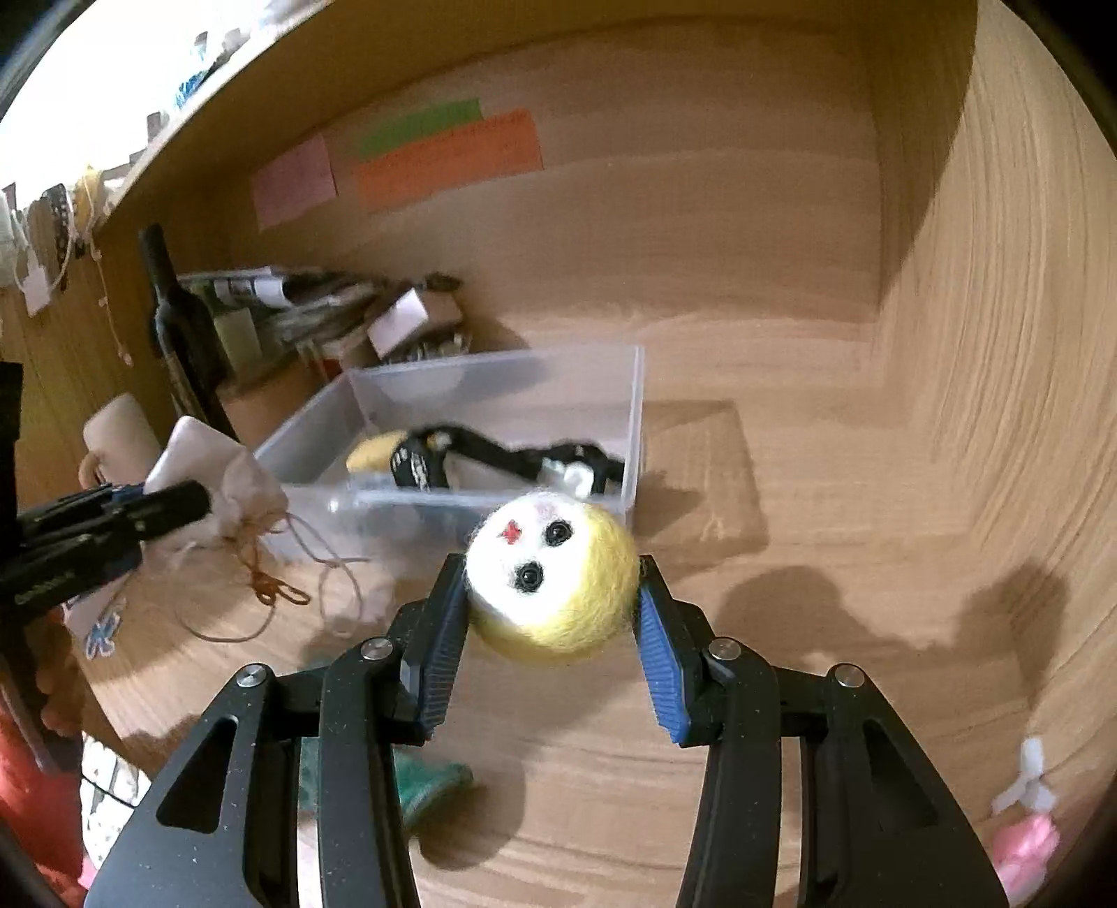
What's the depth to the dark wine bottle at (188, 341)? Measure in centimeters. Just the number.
28.3
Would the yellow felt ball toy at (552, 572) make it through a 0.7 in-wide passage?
no
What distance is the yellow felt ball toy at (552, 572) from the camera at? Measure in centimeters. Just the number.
9.8
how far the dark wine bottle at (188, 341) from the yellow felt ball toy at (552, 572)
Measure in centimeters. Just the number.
40.4
